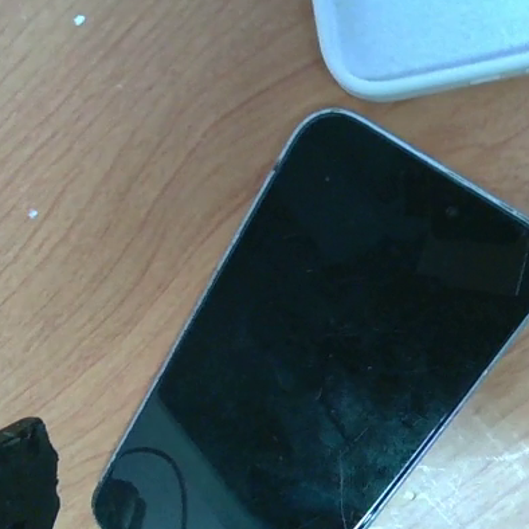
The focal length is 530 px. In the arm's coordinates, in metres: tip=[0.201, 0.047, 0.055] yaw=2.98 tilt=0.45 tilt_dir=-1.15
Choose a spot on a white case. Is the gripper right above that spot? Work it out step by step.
White case: at (415, 23)
Spot straight below the gripper: (351, 380)
Error right in the picture ≈ 0.015 m
Error up in the picture ≈ 0.087 m
Picture right, in the arm's axes = (cos(yaw), sin(yaw)) = (cos(2.98), sin(2.98)) = (-0.987, 0.161)
Picture up, in the arm's axes = (-sin(yaw), cos(yaw)) = (-0.161, -0.987)
Move = error right × picture right + error up × picture up = 0.015 × (-0.987, 0.161) + 0.087 × (-0.161, -0.987) = (-0.029, -0.083) m
New position = tip + move = (0.201, 0.047) + (-0.029, -0.083) = (0.172, -0.036) m
Length of the move = √((-0.029)² + (-0.083)²) = 0.088 m
Lined up (within 0.02 m)? 0.088 ≥ 0.02, so no
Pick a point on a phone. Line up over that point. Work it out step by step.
Phone: at (373, 285)
Spot straight below the gripper: (351, 380)
Error right in the picture ≈ 0.006 m
Error up in the picture ≈ 0.024 m
Picture right, in the arm's axes = (cos(yaw), sin(yaw)) = (cos(2.98), sin(2.98)) = (-0.987, 0.161)
Picture up, in the arm's axes = (-sin(yaw), cos(yaw)) = (-0.161, -0.987)
Move = error right × picture right + error up × picture up = 0.006 × (-0.987, 0.161) + 0.024 × (-0.161, -0.987) = (-0.010, -0.023) m
New position = tip + move = (0.201, 0.047) + (-0.010, -0.023) = (0.191, 0.024) m
Length of the move = √((-0.010)² + (-0.023)²) = 0.025 m
Lined up to begin with (within 0.02 m)? 0.025 ≥ 0.02, so no
